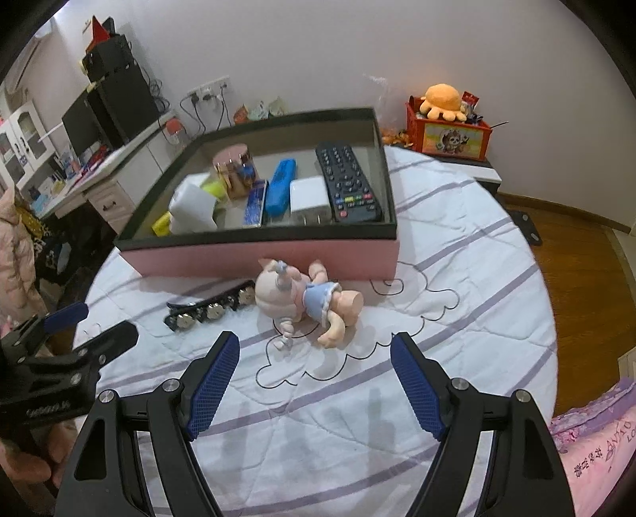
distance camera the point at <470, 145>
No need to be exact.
72 centimetres

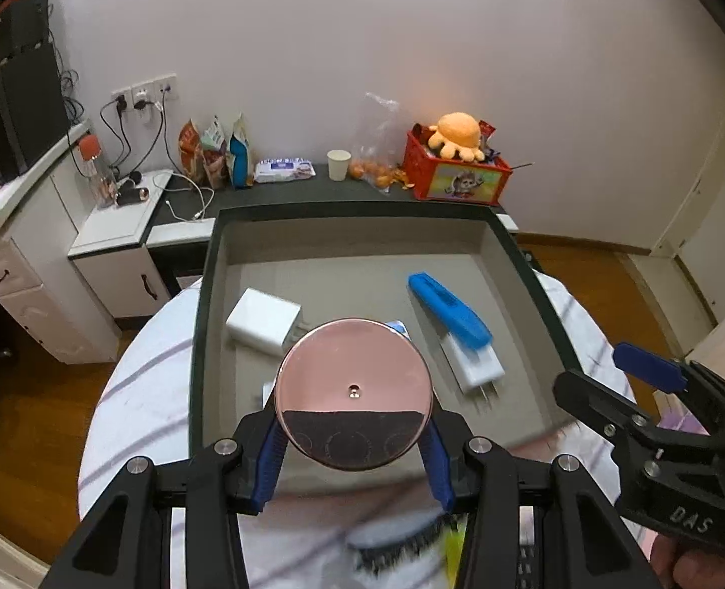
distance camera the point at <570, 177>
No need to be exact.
123 centimetres

